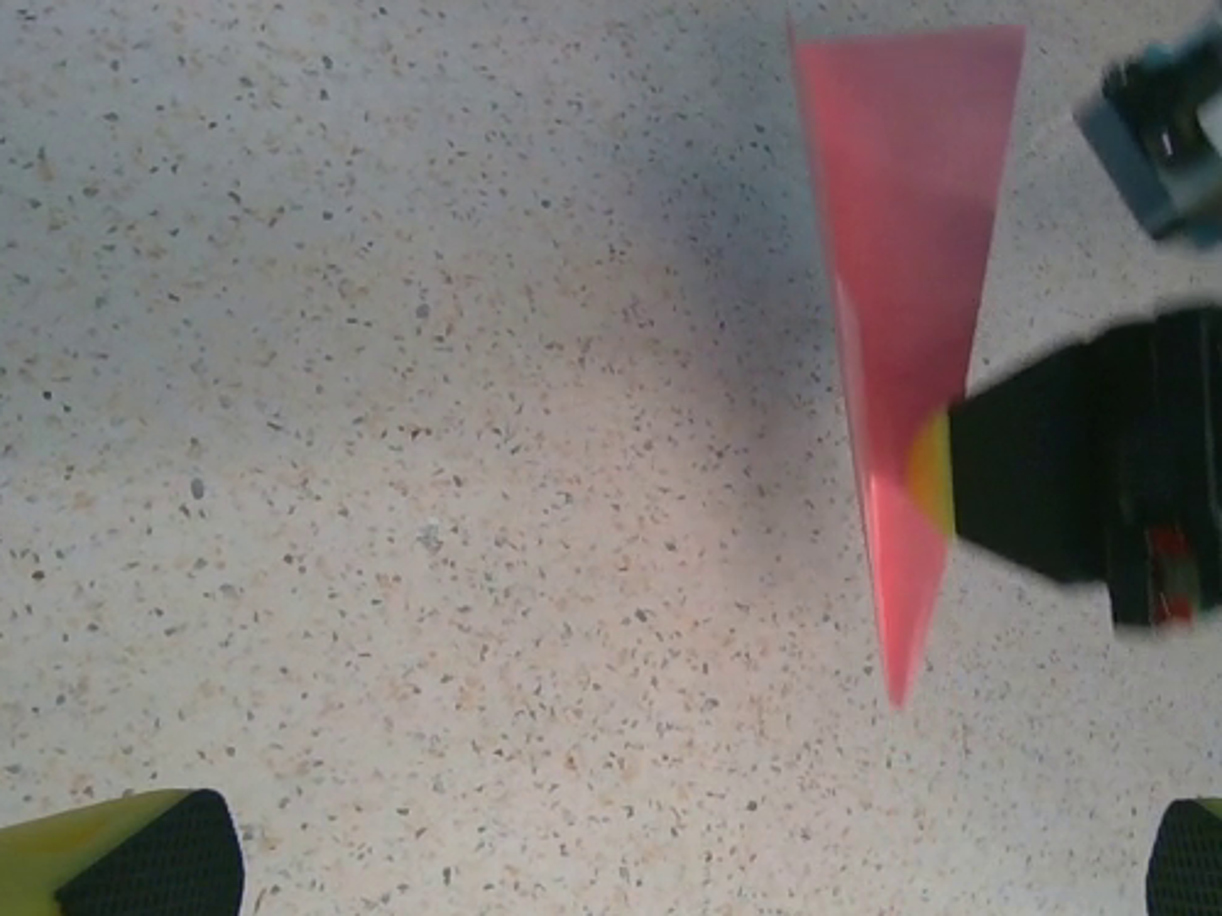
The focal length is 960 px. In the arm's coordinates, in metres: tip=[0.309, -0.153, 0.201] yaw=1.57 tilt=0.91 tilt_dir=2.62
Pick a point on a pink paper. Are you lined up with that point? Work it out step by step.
Pink paper: pixel (904, 113)
Spot straight below the gripper: (302, 794)
Error right in the image ~ 0.127 m
Error up in the image ~ 0.192 m
Image right, in the arm's axes = (cos(yaw), sin(yaw)) = (cos(1.57), sin(1.57)) = (0.001, 1.000)
Image up, in the arm's axes = (-sin(yaw), cos(yaw)) = (-1.000, 0.001)
Move = error right * image right + error up * image up = 0.127 * (0.001, 1.000) + 0.192 * (-1.000, 0.001) = (-0.192, 0.127) m
Target = tip + move = (0.309, -0.153) + (-0.192, 0.127) = (0.117, -0.026) m
Distance to move = sqrt((-0.192)**2 + 0.127**2) = 0.230 m
Lined up (within 0.02 m)? 0.230 >= 0.02, so no
